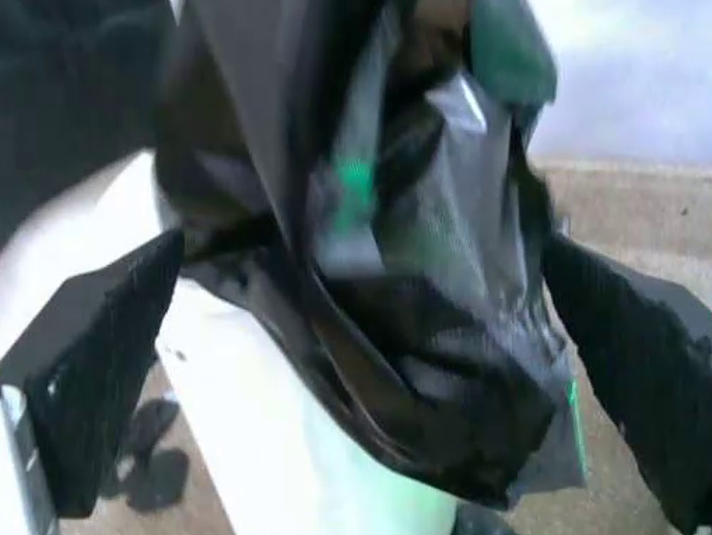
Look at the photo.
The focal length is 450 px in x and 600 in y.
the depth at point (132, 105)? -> 0.512 meters.
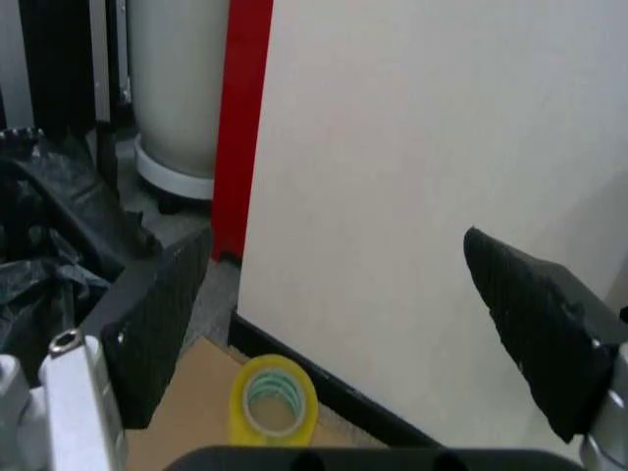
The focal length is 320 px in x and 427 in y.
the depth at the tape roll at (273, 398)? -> 0.482 meters.
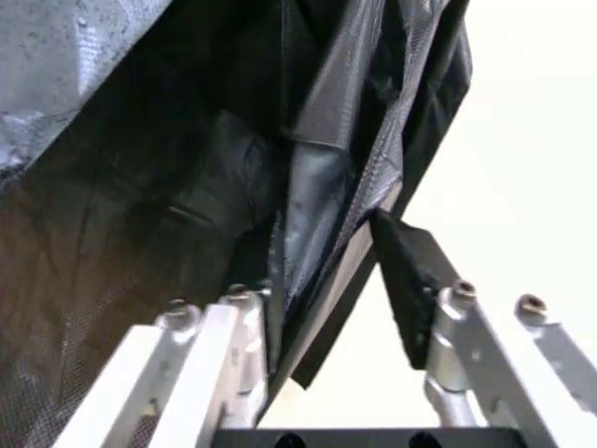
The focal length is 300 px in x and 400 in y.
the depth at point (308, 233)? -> 0.122 meters.
